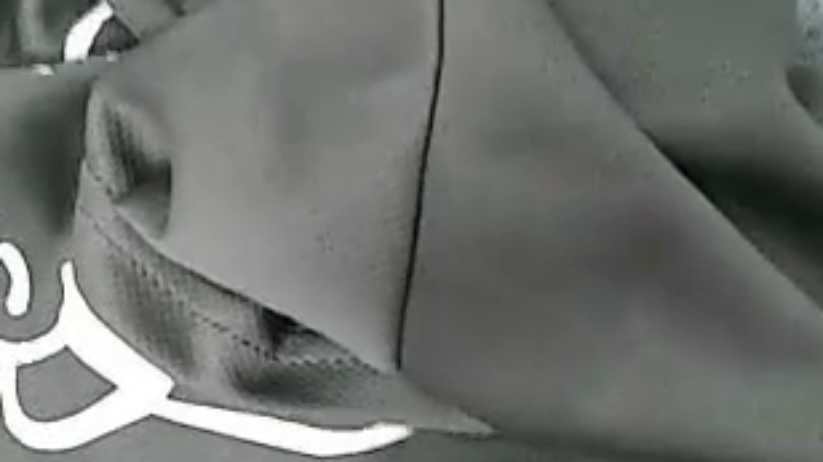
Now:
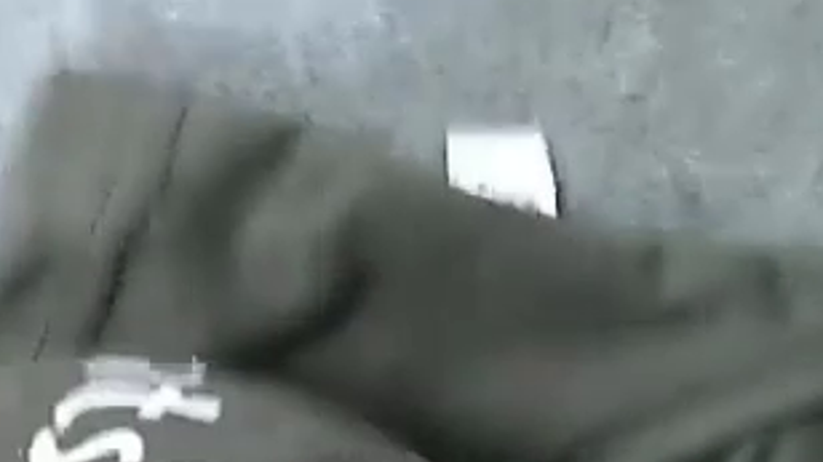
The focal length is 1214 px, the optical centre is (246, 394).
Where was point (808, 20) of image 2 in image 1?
out of view
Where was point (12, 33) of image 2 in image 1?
out of view
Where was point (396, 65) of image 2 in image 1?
out of view
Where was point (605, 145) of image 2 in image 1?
out of view
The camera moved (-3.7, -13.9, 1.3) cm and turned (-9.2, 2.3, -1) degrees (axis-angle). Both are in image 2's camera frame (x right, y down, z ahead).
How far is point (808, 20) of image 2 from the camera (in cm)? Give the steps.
In image 1: out of view, so can't triangulate
Depth by eye: about 17.0 cm
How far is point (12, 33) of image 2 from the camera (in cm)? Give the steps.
In image 1: out of view, so can't triangulate
Depth by eye: about 17.6 cm
